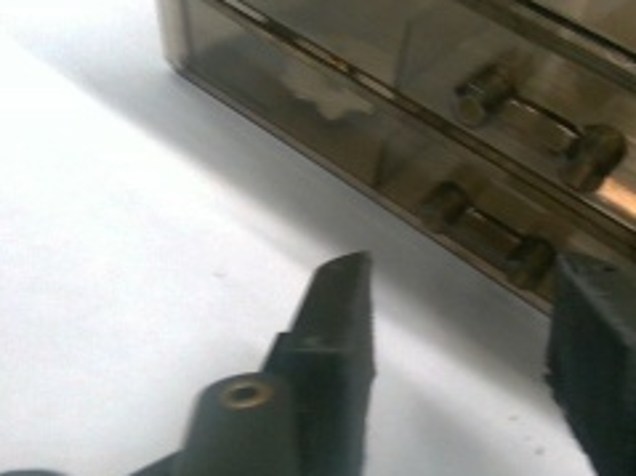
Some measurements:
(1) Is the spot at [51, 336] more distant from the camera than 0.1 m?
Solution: yep
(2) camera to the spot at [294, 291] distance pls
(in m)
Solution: about 0.147 m
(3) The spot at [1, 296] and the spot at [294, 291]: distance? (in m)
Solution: about 0.066 m
